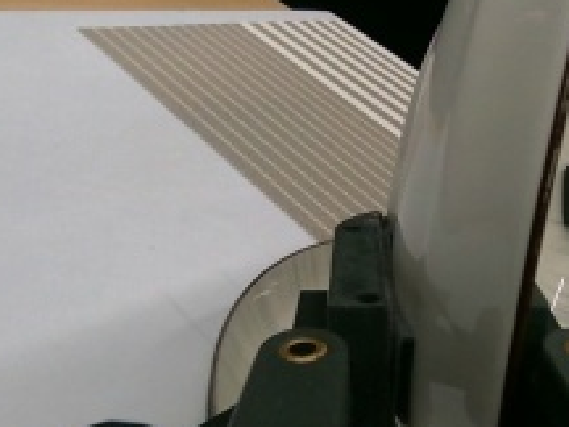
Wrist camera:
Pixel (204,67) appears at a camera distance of forty-four centimetres.
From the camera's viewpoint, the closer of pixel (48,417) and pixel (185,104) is pixel (48,417).
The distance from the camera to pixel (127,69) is forty centimetres.
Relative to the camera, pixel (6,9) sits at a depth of forty-four centimetres.
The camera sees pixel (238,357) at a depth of twenty centimetres.
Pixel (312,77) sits forty-eight centimetres from the camera.
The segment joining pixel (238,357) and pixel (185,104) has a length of twenty-three centimetres.
